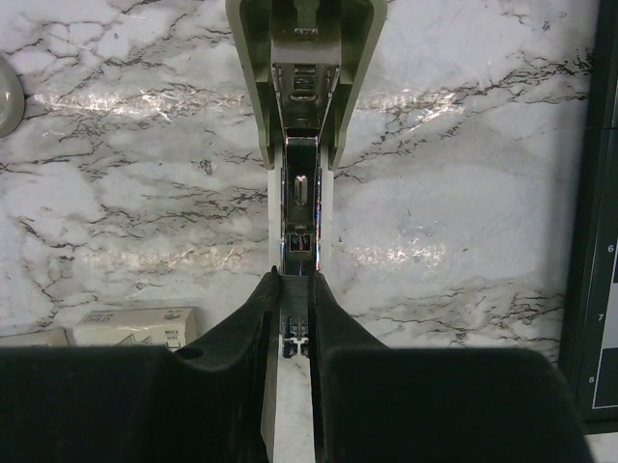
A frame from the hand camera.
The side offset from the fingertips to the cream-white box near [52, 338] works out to 13 cm to the left.
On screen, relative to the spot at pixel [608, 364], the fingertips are higher.
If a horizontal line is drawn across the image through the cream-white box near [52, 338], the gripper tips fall above it.
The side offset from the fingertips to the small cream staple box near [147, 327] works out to 7 cm to the left.
